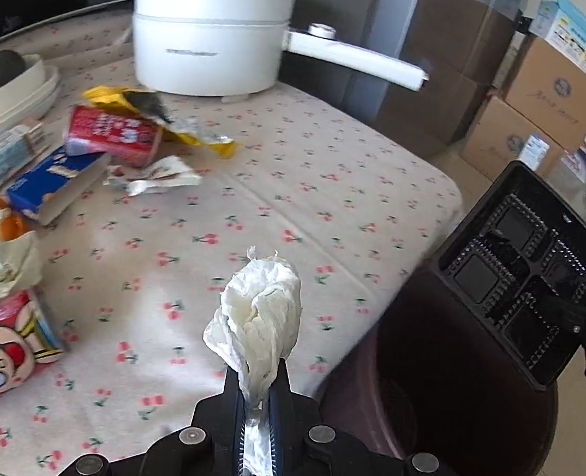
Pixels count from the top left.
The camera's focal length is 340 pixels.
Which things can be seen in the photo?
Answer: White pot, colourful packets and wrappers, crumpled white item, floral tablecloth, dark brown container, black tray, cardboard boxes
The cherry-print tablecloth near (214, 222) from the red packet near (113, 135), distance, in cm? Leave out the unit.
Answer: 11.9
By what amount is the dark brown round bin near (443, 408) deeper than the yellow wrapper near (159, 113), in cm? Leave out the unit.
Answer: 16.8
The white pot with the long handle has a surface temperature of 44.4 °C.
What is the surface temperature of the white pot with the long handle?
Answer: 44.4 °C
Would the crumpled white tissue near (260, 309) be farther from the viewpoint than the white electric pot near (214, 36)? Reply YES or NO.
Answer: NO
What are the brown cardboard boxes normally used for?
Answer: Storing or shipping goods
Which one is closer up, the surface at (172, 451) or the cherry-print tablecloth near (214, 222)?
Answer: surface at (172, 451)
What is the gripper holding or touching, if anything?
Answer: It is holding a crumpled white piece of thin material.
